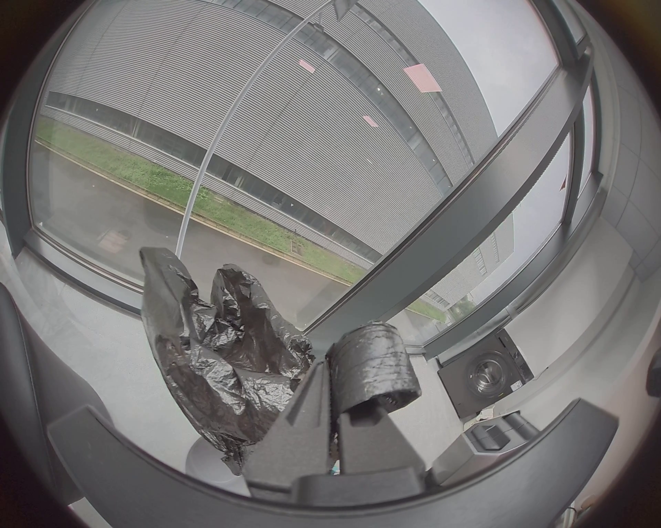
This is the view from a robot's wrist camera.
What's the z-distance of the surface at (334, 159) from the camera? 0.402 m
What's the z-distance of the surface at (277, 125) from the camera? 0.320 m
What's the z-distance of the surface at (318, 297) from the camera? 0.724 m
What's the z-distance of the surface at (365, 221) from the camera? 0.540 m
